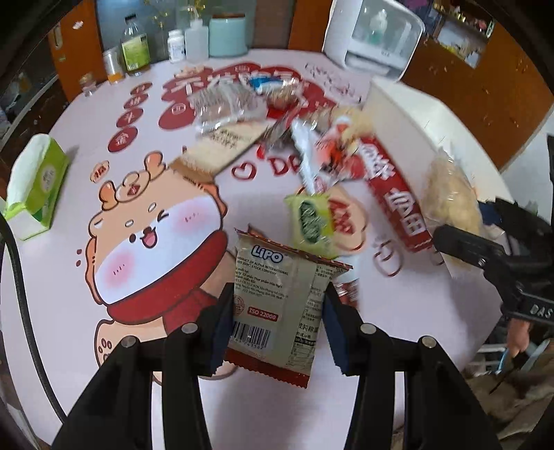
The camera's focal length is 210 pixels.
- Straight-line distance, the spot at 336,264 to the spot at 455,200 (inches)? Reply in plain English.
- The direct distance between the spot at 336,264 and the spot at 455,200 works out to 3.4 in.
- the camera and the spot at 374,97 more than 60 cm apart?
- no
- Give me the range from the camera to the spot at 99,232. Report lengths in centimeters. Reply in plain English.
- The estimated depth of the spot at 99,232 from the camera is 18.3 cm.
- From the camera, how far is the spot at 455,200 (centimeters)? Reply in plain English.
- The spot at 455,200 lies at roughly 9.5 cm from the camera.
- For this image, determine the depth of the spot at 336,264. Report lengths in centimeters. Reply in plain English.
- The estimated depth of the spot at 336,264 from the camera is 10.9 cm.
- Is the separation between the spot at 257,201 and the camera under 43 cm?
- yes
